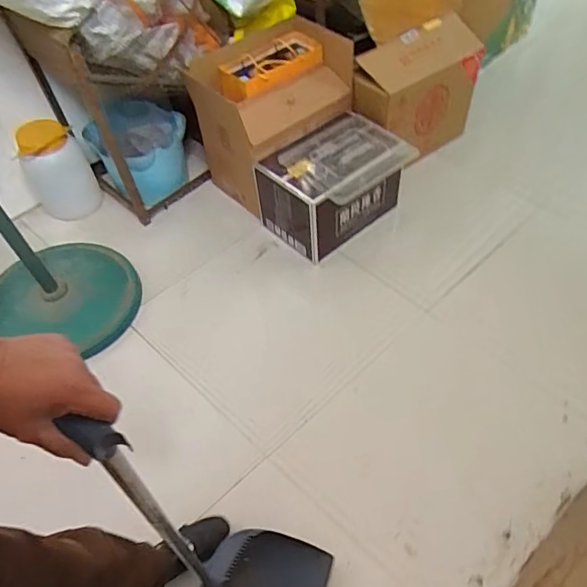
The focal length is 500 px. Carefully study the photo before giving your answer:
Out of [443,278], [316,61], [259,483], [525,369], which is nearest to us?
[259,483]

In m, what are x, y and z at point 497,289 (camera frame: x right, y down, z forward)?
(0.607, -0.005, 1.445)

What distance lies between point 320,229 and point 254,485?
78.0 cm

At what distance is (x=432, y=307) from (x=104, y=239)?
1.104 meters

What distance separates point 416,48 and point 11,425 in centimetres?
167.8

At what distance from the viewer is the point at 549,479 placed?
3.439 ft

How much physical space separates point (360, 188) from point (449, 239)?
0.362 m

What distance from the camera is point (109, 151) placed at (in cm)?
165.8

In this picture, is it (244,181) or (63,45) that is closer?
(63,45)

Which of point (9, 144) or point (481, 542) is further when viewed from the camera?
point (9, 144)

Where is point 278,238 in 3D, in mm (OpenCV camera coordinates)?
(-41, -163, 1619)

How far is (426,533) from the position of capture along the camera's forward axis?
0.988m

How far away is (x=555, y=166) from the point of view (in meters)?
1.734

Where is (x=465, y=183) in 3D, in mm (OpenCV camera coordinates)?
(602, -370, 1756)

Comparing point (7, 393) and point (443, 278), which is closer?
point (7, 393)

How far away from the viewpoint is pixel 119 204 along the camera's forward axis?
183.1 centimetres

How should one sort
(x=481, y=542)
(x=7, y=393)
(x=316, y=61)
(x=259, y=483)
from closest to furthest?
(x=7, y=393)
(x=481, y=542)
(x=259, y=483)
(x=316, y=61)

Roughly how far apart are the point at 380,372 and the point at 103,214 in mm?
1145

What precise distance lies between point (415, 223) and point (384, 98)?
0.380 metres

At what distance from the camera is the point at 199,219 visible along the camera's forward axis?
1.736 meters

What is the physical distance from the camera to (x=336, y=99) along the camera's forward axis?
1647mm

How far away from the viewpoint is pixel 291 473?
1.108 m

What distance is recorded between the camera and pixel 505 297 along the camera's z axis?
142.2 centimetres
